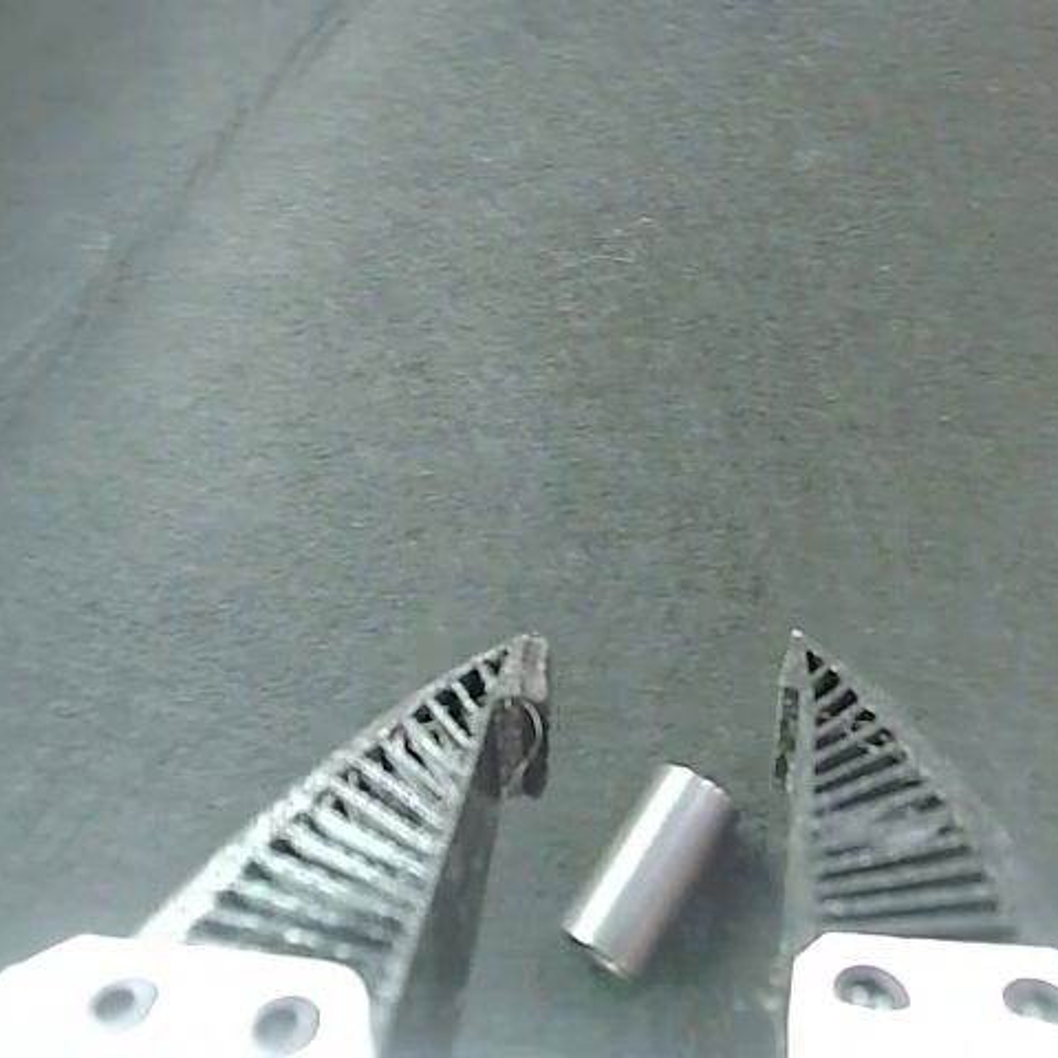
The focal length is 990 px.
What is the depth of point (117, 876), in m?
0.185
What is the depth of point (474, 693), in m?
0.124
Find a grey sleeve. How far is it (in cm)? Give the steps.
Pixel: (653, 867)
Edges: (596, 958), (708, 779)
Apparent size = √((708 - 596)² + (958 - 779)²) = 211 px
Physical size ≈ 3.4 cm
Distance = focal length · physical size / apparent size = 990 · 3.4 / 211 = 16.0 cm
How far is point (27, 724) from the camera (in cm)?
20.4
